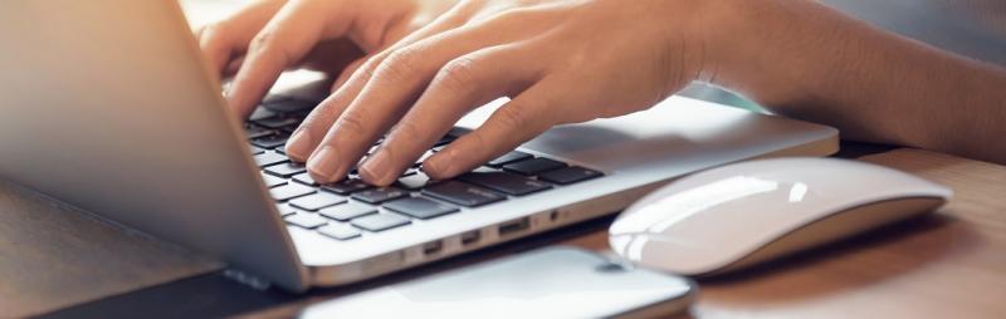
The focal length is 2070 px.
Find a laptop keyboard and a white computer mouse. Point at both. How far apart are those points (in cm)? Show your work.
Laptop keyboard: pixel (394, 200), depth ≈ 80.3 cm
White computer mouse: pixel (763, 211), depth ≈ 73.5 cm
Gap in the image plane ≈ 13.5 cm
Depth gap = 80.3 - 73.5 = 6.8 cm
Distance = √(gap in the image plane² + depth gap²) = √(13.5² + 6.8²) = 15.1 cm
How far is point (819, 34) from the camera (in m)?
0.96
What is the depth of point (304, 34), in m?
1.08
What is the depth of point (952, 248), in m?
0.76
